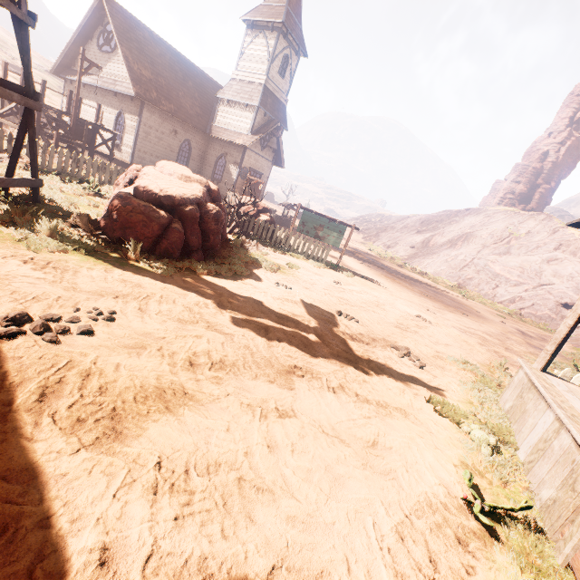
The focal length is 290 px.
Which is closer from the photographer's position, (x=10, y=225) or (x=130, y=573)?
(x=130, y=573)

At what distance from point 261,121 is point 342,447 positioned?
24.7 m

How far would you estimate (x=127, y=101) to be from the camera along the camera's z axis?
64.0 ft

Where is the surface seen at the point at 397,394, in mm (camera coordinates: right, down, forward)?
(1737, 1693, 4691)

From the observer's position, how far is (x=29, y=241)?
15.7ft

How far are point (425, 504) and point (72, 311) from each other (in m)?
4.49

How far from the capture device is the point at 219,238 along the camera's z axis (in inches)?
303

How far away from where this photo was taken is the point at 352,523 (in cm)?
235

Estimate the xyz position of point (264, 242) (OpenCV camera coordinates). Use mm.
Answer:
(-1228, -2262, 13789)

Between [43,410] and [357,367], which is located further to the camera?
[357,367]

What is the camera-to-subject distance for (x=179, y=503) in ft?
6.59

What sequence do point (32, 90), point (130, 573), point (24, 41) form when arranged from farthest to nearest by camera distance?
point (32, 90)
point (24, 41)
point (130, 573)

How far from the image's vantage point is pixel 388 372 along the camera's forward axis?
5.26 m

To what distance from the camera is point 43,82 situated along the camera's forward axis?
50.2 feet

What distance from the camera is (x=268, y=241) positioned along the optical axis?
13.9 m

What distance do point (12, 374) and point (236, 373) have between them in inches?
83.3

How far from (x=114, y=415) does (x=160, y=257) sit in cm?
467

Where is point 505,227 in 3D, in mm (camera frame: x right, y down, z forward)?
(29966, -8643, 40375)

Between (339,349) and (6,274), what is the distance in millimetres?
5148

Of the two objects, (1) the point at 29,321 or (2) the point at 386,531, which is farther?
(1) the point at 29,321

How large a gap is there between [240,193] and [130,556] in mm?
24672

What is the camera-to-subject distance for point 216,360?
3.74m

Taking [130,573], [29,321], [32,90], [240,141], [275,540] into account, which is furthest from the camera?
[240,141]
